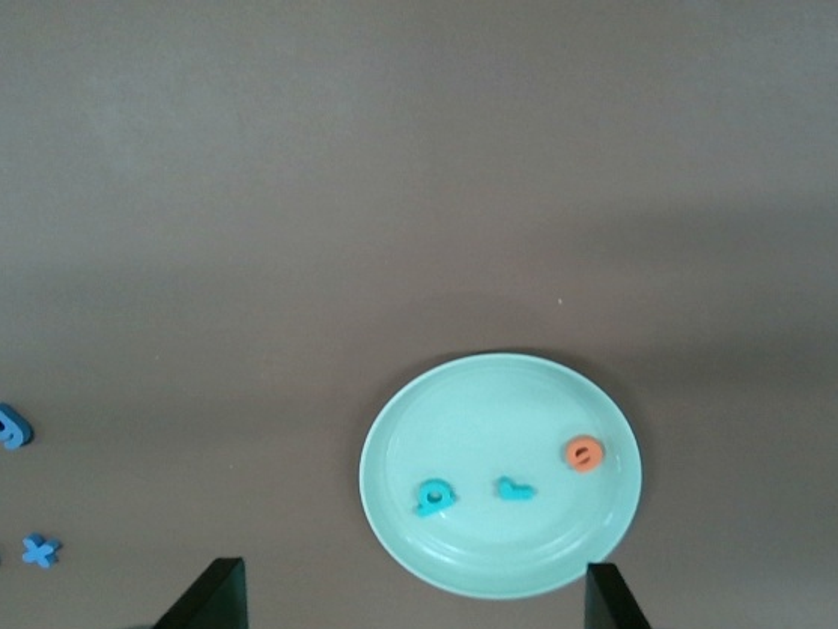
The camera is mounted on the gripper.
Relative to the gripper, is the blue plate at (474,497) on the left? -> No
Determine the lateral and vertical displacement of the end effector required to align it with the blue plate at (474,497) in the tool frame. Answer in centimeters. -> 2.5 cm to the right / 7.3 cm down
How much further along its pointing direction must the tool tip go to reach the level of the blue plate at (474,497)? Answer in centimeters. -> Around 26.9 cm
